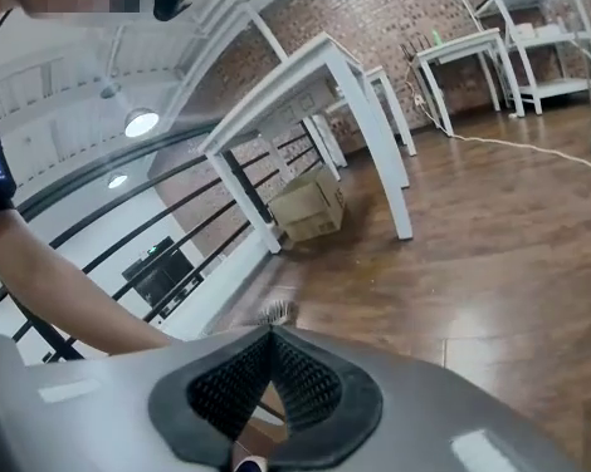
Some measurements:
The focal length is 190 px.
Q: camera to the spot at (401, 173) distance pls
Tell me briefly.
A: In this image, the depth of the spot at (401, 173) is roughly 96.5 centimetres.
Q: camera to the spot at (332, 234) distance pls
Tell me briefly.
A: In this image, the depth of the spot at (332, 234) is roughly 99.4 centimetres.
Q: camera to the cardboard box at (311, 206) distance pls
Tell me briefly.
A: In this image, the depth of the cardboard box at (311, 206) is roughly 91.8 centimetres.
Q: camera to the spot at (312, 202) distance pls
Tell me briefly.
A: In this image, the depth of the spot at (312, 202) is roughly 90.6 centimetres.
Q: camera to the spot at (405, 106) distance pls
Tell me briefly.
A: In this image, the depth of the spot at (405, 106) is roughly 166.6 centimetres.
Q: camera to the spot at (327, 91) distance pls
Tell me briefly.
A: In this image, the depth of the spot at (327, 91) is roughly 76.0 centimetres.
